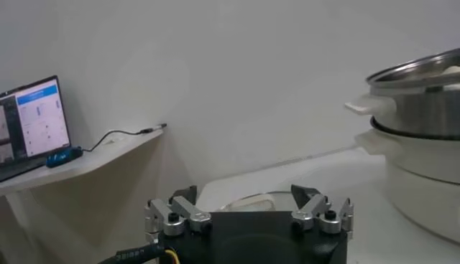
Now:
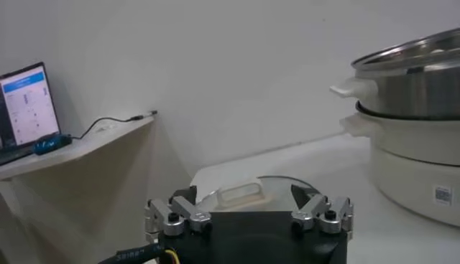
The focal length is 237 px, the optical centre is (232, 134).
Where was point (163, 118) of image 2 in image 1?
[172, 130]
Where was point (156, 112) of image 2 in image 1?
[165, 125]
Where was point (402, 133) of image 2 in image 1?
[422, 151]
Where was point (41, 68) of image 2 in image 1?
[54, 81]
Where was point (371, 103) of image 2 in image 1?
[388, 121]
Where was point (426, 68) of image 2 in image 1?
[446, 87]
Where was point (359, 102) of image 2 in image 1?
[373, 118]
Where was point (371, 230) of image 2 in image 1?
[392, 252]
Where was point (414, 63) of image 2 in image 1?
[433, 82]
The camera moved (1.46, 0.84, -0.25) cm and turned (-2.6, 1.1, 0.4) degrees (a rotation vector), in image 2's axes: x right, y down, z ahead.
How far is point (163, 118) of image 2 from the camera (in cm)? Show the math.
In image 1: (172, 130)
Lens distortion: small
With the camera's turn undone = (172, 130) rotated by (2.6, -1.1, -0.4) degrees = (167, 120)
Disparity in x = 167 - 163 = 4 px, too small to triangulate
Depth: about 74.5 cm
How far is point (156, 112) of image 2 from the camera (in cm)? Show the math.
In image 1: (165, 125)
Lens distortion: small
With the camera's turn undone = (165, 125) rotated by (2.6, -1.1, -0.4) degrees = (160, 115)
Disparity in x = 160 - 156 = 4 px, too small to triangulate
Depth: about 73.7 cm
